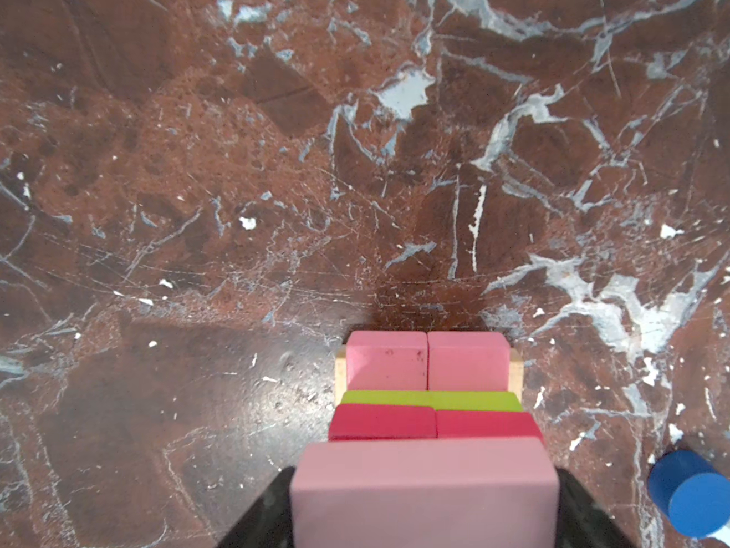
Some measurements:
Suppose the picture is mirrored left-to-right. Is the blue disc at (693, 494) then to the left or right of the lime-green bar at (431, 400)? left
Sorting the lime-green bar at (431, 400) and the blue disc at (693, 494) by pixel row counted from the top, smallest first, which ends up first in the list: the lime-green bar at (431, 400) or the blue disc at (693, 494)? the lime-green bar
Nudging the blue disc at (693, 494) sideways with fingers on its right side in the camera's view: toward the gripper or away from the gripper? toward the gripper
